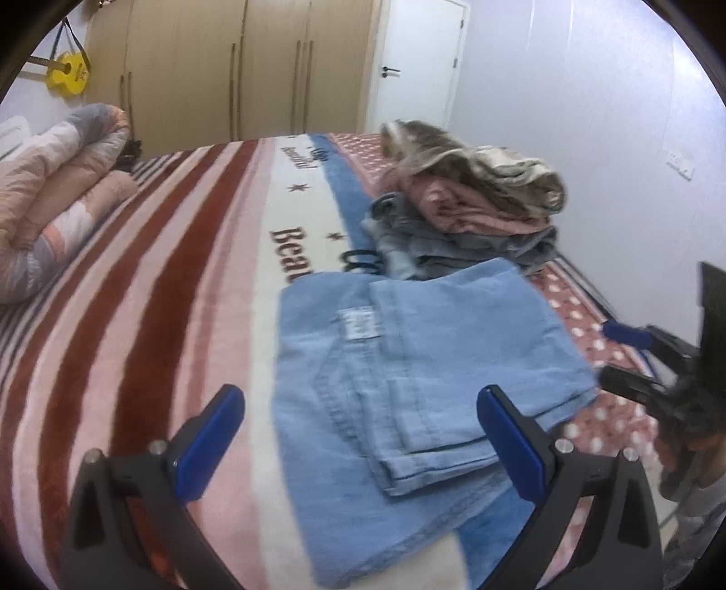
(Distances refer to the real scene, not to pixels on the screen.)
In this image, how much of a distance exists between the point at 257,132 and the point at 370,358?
1.92 m

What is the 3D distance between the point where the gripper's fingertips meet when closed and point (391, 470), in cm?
5.9

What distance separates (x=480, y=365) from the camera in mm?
201

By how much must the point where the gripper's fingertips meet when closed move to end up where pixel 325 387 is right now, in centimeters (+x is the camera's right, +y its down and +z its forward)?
(-2.6, 2.4, 6.5)

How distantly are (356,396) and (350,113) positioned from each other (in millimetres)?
2008

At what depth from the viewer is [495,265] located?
25.6 cm

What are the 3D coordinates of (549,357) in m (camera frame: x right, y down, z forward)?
(0.158, 0.043, 0.192)

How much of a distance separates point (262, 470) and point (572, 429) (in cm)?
29.4

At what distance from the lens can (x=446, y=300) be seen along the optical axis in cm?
24.3

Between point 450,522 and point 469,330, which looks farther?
point 469,330

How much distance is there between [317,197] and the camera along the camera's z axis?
520mm

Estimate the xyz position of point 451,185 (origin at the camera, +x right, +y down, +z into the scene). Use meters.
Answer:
(0.099, -0.133, 0.274)

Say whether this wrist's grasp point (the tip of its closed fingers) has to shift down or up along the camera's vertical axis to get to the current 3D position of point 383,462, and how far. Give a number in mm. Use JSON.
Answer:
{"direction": "down", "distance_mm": 54}

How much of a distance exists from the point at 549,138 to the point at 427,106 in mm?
1316

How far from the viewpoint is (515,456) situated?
0.07m

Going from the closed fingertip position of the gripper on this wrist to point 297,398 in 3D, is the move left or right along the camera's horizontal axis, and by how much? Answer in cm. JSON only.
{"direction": "left", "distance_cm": 4.6}

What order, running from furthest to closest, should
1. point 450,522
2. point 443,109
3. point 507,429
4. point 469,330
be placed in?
point 443,109, point 469,330, point 450,522, point 507,429

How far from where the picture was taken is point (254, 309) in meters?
0.29

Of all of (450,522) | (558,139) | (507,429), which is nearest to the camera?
(507,429)

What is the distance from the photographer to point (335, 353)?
215 mm

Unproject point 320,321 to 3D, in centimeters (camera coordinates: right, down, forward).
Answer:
(-3.4, 1.3, 23.5)

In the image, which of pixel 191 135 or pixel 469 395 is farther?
pixel 191 135

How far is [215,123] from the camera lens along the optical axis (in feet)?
4.43

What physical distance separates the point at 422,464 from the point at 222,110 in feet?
6.62

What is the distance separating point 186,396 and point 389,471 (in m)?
0.18

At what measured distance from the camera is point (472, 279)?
0.26m

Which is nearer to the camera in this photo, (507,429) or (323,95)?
(507,429)
